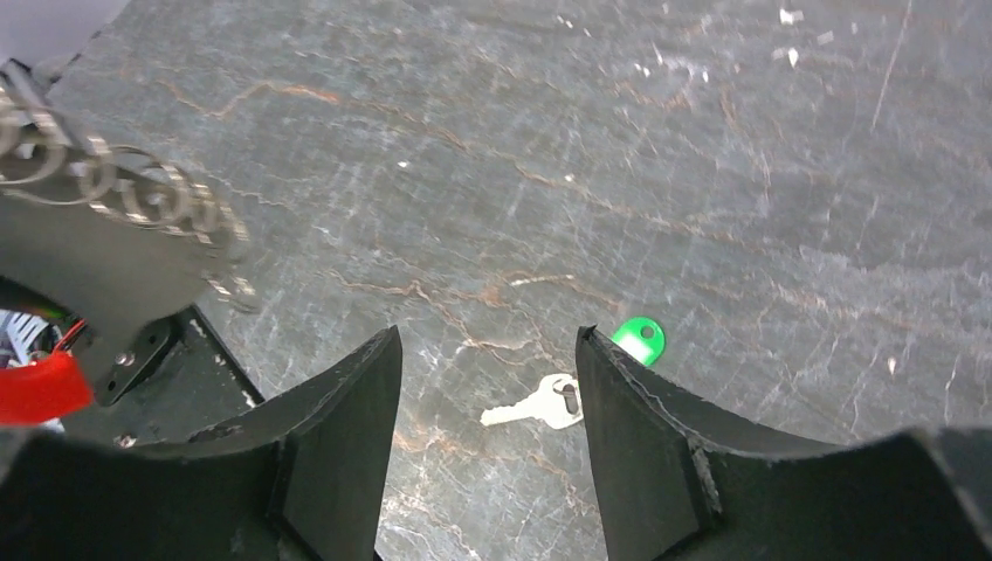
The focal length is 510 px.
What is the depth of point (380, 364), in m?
0.121
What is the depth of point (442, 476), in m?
0.252
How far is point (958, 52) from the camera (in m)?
0.233
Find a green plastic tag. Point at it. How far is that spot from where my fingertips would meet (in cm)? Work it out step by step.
Where the fingertips would meet: at (488, 339), depth ≈ 15.0 cm
Green plastic tag: at (639, 338), depth ≈ 24.0 cm
Forward = object depth - fingertip depth = 24.0 - 15.0 = 9.0 cm
Right of the fingertips ≈ 7.1 cm
Down from the fingertips ≈ 1.0 cm
Straight-line distance = √(forward² + right² + down²) = √(9.0² + 7.1² + 1.0²) = 11.5 cm
